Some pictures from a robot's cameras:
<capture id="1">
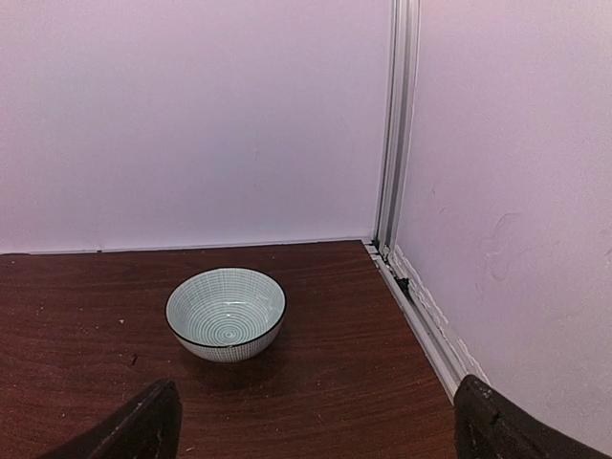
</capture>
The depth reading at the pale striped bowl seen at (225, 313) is 312 mm.
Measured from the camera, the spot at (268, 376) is 278 mm away.
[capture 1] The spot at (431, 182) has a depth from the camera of 403 mm.
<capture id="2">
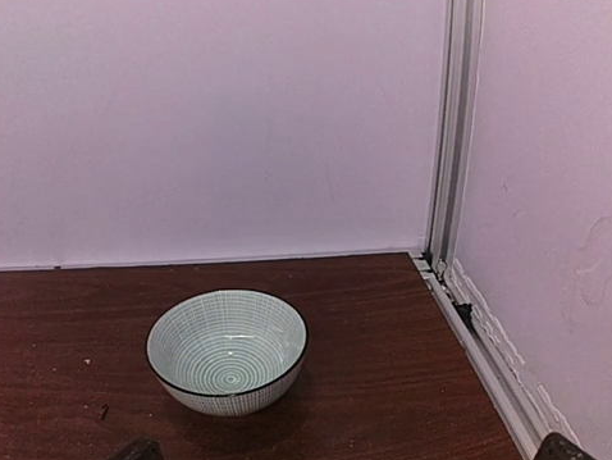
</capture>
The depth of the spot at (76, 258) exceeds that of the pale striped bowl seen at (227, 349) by 184 mm.
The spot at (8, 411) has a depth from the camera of 276 mm.
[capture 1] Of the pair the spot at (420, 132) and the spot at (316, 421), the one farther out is the spot at (420, 132).
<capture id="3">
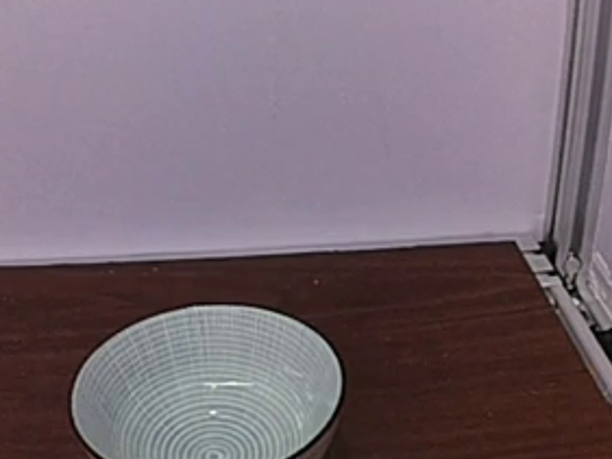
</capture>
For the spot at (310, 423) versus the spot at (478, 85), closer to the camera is the spot at (310, 423).
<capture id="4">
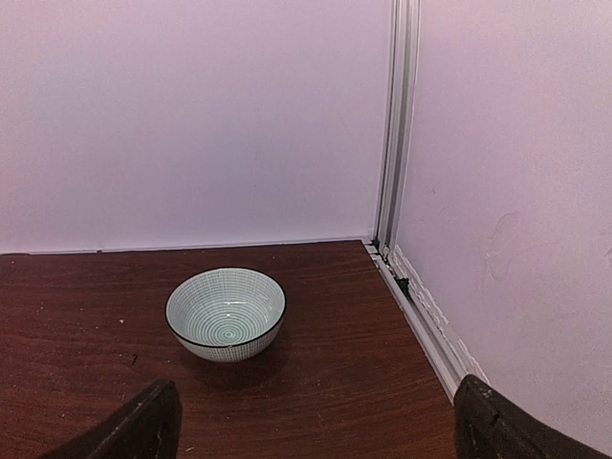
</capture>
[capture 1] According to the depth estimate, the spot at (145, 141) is 419 mm from the camera.
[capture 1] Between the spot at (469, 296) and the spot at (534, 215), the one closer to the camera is the spot at (534, 215).
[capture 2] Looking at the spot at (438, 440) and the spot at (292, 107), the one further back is the spot at (292, 107).
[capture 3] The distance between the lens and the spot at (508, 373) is 379 mm.
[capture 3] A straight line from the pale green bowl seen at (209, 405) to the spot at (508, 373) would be 161 mm long.
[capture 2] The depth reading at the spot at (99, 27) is 393 mm.
